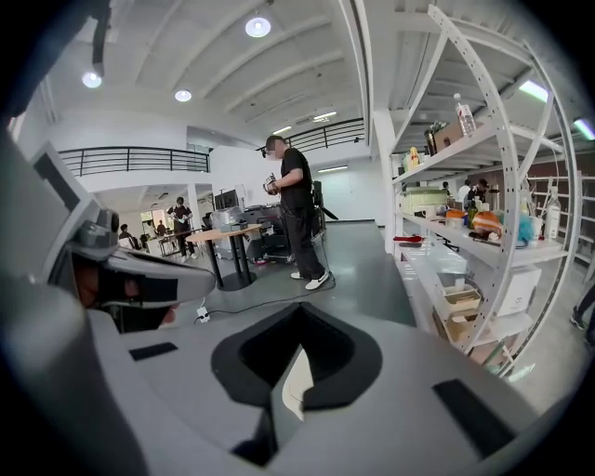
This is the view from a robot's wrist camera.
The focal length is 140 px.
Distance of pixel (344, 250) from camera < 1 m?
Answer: no
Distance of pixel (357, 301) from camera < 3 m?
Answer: yes
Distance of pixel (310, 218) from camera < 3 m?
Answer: yes
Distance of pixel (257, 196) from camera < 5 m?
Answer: yes
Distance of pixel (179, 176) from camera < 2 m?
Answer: no
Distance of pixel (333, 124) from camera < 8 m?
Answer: yes
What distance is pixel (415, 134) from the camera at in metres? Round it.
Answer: That's 0.9 m.
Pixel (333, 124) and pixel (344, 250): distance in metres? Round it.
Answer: Just about 3.9 m.
